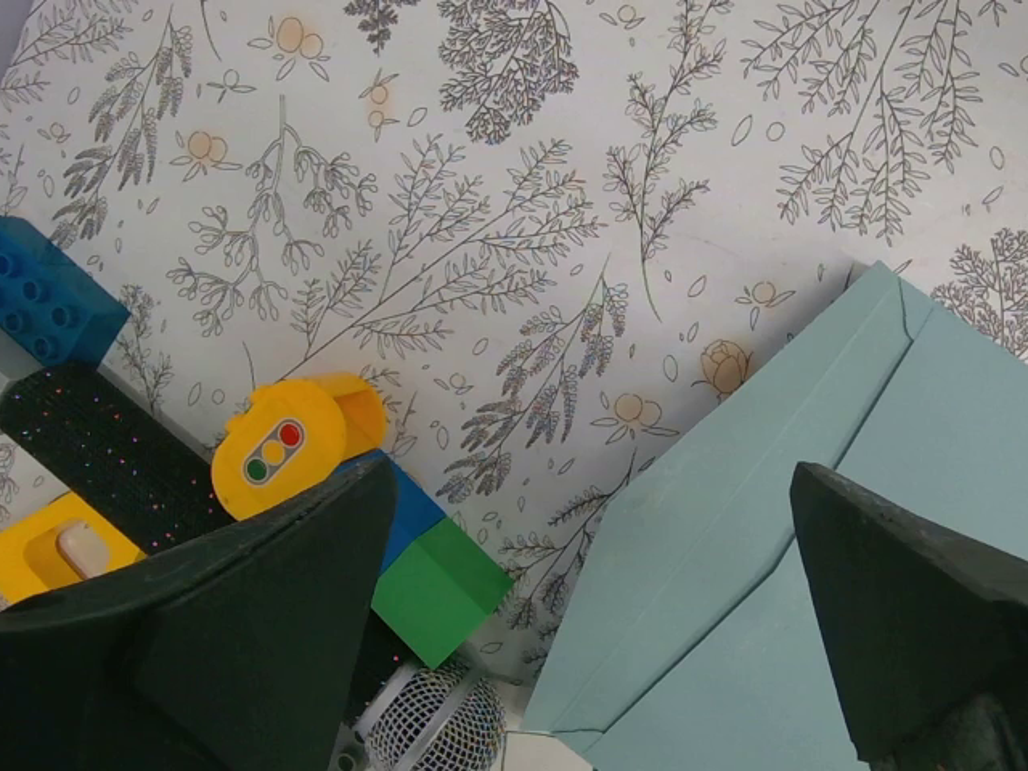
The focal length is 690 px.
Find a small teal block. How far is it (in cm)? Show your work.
Location: (10, 269)
Edge pixels: (3, 328), (66, 256)
Apparent size = sqrt((66 - 3)**2 + (328 - 256)**2) = 96 px
Real size ~ 3.8 cm
Distance = focal length * real size / apparent size = 690 * 3.8 / 96 = 27.3 cm
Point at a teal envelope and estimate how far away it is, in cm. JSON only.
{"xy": [686, 686], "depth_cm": 26.6}
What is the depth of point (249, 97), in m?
0.270
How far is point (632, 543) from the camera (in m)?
0.240
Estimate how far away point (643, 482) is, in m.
0.222
